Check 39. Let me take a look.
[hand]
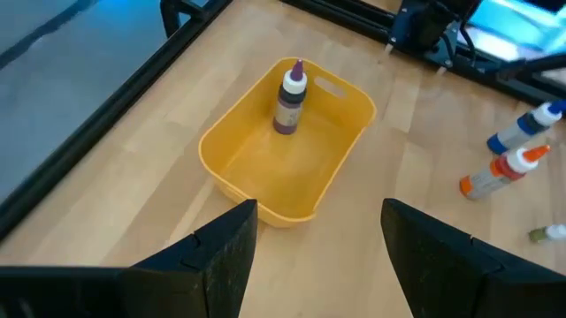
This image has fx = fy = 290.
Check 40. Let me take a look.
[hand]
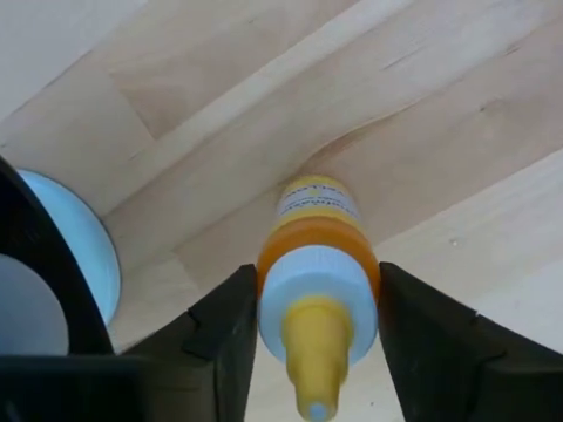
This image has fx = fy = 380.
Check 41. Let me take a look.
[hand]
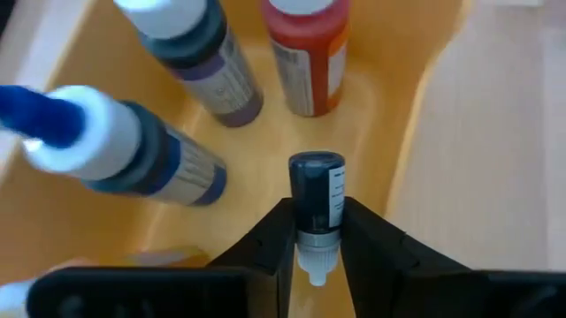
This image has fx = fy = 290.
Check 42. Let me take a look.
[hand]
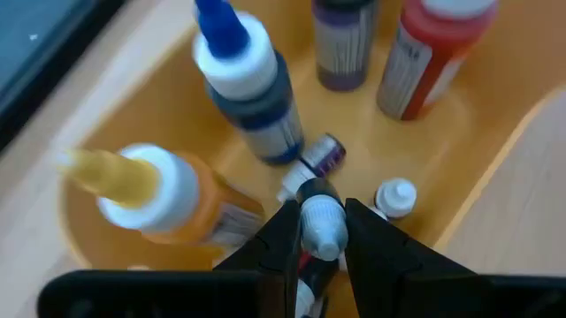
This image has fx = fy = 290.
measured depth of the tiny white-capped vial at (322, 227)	8.6 centimeters.
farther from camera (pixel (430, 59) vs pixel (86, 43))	Pixel (86, 43).
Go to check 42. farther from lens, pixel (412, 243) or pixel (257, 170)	Pixel (257, 170).
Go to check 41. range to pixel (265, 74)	18.4 centimeters.
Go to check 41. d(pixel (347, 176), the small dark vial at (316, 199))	7.9 centimeters.
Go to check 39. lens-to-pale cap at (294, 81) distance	33.3 centimeters.
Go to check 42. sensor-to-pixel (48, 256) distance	18.9 centimeters.
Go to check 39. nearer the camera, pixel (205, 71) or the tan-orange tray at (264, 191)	The tan-orange tray at (264, 191).
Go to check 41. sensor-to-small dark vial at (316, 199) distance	8.8 centimeters.
